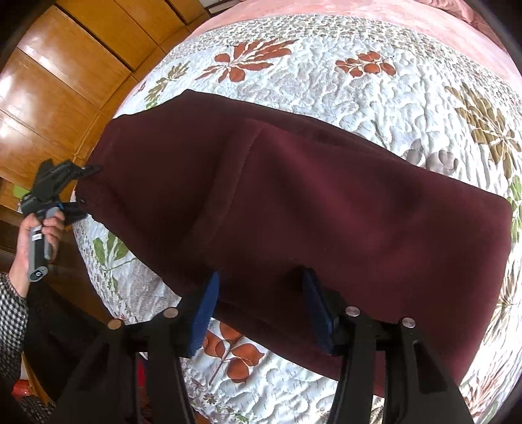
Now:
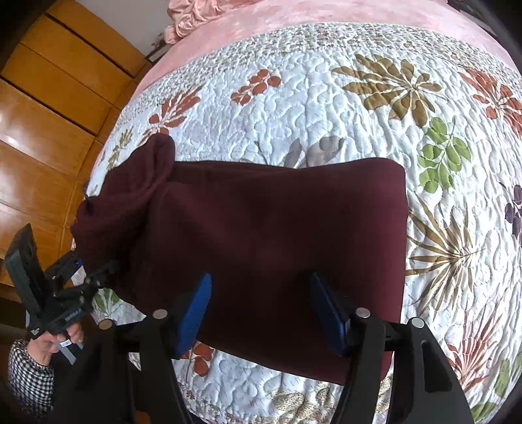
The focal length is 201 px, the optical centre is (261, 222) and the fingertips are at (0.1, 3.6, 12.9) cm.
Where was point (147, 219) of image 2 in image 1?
[222, 157]
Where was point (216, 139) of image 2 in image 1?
[319, 99]
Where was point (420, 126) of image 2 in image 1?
[506, 177]
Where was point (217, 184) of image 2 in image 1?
[339, 149]
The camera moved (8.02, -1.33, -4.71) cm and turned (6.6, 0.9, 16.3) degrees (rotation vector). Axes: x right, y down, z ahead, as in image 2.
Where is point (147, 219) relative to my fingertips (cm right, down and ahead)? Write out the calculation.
Match in image 1: (222, 157)
Lens distortion: too large to triangulate
Depth by eye ≈ 18.2 cm
Right of the camera ≈ -11.7 cm
Down from the camera ≈ -0.3 cm
From the fingertips = (right, down, depth) - fingertips = (-11.7, -0.3, 18.2) - (0.1, 3.6, 12.9) = (-11.8, -3.9, 5.3) cm
Would the fingertips close on that exact spot? no
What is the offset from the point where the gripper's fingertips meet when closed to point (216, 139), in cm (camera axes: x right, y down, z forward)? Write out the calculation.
Match in image 1: (319, 99)
Lens distortion: too large to triangulate
Depth by eye ≈ 23.8 cm
Right of the camera ≈ -5.7 cm
Down from the camera ≈ -10.6 cm
From the fingertips = (right, down, depth) - fingertips = (-5.7, -10.6, 23.8) - (0.1, 3.6, 12.9) = (-5.8, -14.2, 10.9) cm
Would the fingertips close on that exact spot? no
